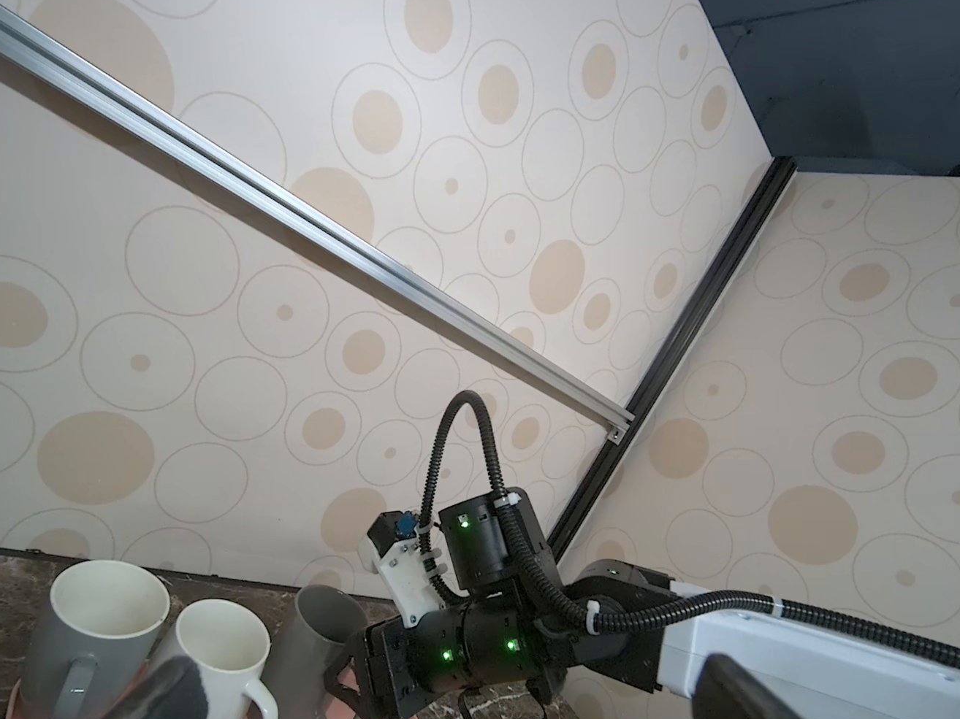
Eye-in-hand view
Would the centre of the photo get closer to the white mug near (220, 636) if the white mug were nudged slightly rightward?
=> Yes.
If this photo were printed on thin paper and viewed from the back against a light, which side would the white mug be on, left or right?
=> Right.
Because of the handle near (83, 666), which side of the frame is the safe lane, left or right?
=> Right.
